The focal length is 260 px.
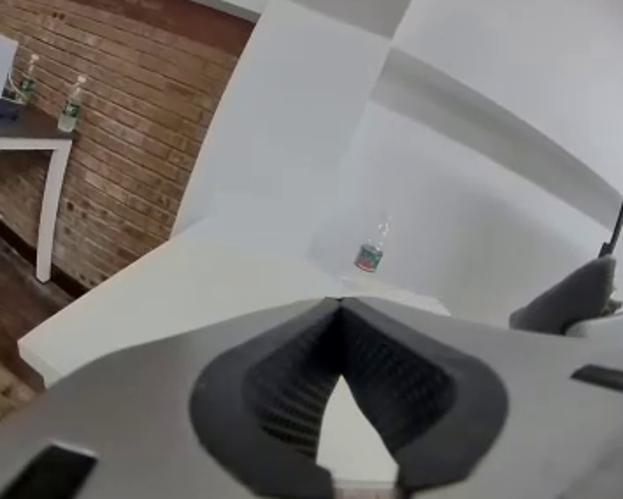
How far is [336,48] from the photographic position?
589 mm

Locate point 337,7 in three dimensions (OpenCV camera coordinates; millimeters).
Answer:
(72, -657, 530)

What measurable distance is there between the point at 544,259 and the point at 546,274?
0.10 meters

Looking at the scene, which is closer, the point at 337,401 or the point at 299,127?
the point at 337,401

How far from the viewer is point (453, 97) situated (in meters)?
0.78

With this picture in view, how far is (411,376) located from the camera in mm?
81

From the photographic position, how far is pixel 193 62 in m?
0.73

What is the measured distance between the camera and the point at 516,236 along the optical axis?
39.96 inches

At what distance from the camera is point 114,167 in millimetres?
856

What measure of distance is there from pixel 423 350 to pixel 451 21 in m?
1.00

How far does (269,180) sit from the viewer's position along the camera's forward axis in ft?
2.35

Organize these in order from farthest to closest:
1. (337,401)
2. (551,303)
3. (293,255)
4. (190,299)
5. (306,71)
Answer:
(293,255)
(306,71)
(190,299)
(337,401)
(551,303)

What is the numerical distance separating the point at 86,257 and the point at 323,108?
116.4 centimetres

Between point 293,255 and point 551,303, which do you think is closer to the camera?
point 551,303

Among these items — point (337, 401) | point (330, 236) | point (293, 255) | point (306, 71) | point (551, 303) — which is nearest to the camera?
point (551, 303)

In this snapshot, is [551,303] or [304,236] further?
[304,236]

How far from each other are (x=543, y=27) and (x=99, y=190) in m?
1.91

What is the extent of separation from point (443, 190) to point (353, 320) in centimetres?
97.8

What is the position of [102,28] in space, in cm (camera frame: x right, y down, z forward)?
(-87.1, -80.8, 65.4)

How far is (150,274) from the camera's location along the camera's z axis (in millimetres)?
423

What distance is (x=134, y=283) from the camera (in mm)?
384

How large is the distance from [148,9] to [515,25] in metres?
1.42

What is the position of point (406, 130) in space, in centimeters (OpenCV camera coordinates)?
(34.5, -41.2, 84.6)
